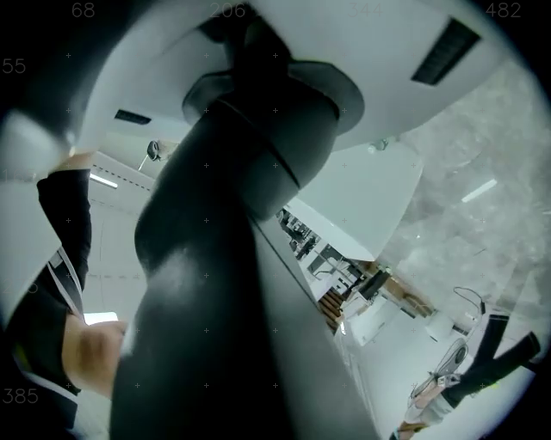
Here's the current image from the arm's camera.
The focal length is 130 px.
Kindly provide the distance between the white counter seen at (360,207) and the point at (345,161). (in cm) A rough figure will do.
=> 23 cm.
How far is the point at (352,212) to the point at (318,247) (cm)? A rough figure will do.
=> 319 cm.
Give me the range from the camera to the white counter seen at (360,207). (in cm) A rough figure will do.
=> 48 cm.
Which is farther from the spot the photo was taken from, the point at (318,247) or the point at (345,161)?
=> The point at (318,247).
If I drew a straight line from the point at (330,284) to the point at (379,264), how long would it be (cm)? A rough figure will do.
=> 146 cm.
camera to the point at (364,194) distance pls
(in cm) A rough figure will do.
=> 48 cm.
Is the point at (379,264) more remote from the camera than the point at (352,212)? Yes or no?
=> Yes.
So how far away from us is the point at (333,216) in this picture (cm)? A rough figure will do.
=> 51 cm.
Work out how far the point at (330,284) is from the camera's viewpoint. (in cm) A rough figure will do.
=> 340 cm.
